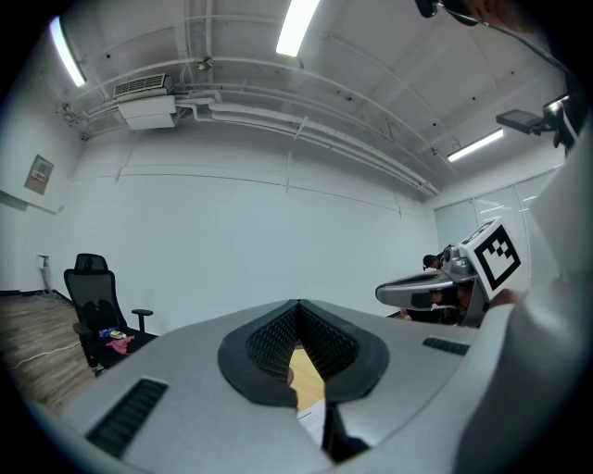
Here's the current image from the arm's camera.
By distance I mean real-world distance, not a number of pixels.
* **the spot at (324, 192) / the spot at (292, 199) distance:** 1.8 feet
* **farther object (the spot at (324, 192) | the spot at (297, 134)):** The spot at (324, 192)
* **the spot at (234, 116) z-depth:** 4.2 feet
* **viewer distance to the spot at (292, 199):** 6.1 feet
